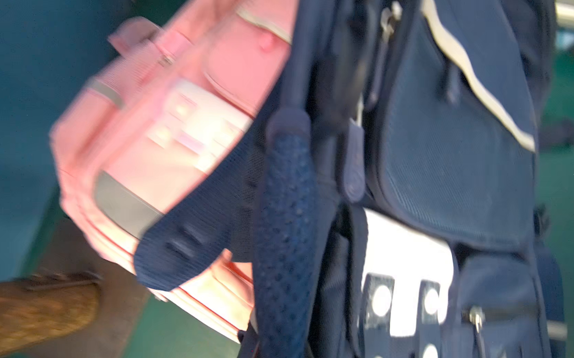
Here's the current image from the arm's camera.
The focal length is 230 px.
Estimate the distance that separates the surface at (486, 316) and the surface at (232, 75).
30.3 cm
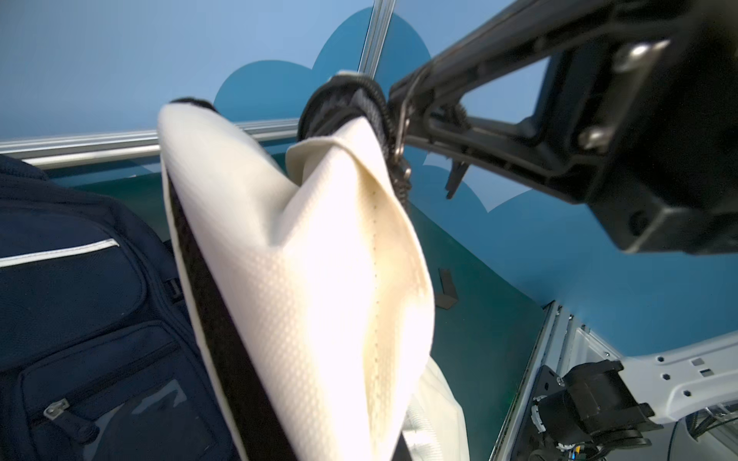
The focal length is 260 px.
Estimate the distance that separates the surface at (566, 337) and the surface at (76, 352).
72.0 cm
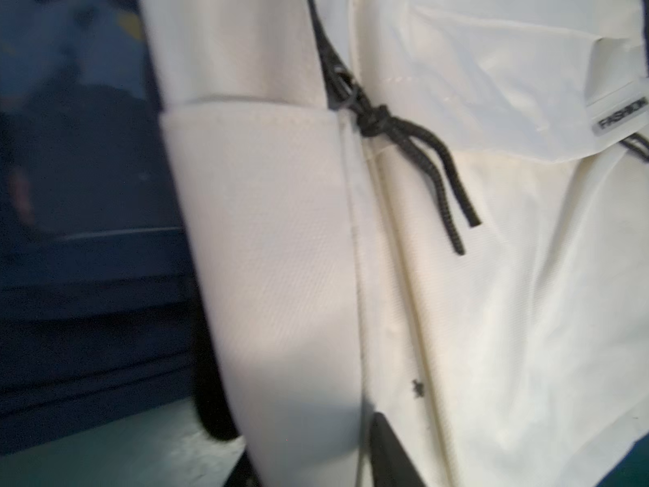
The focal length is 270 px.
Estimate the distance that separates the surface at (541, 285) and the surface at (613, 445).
15.0 cm
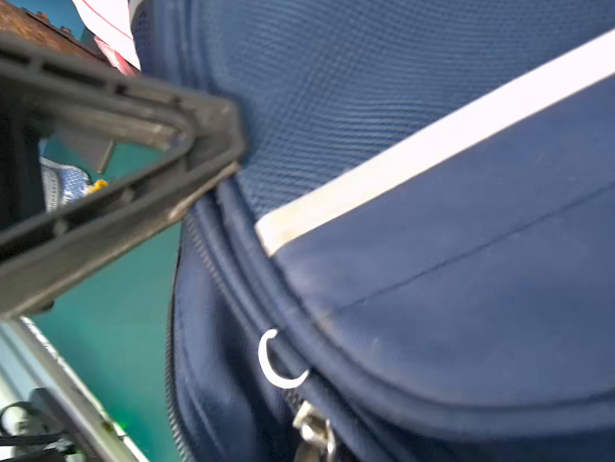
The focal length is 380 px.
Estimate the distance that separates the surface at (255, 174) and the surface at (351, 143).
2.5 cm
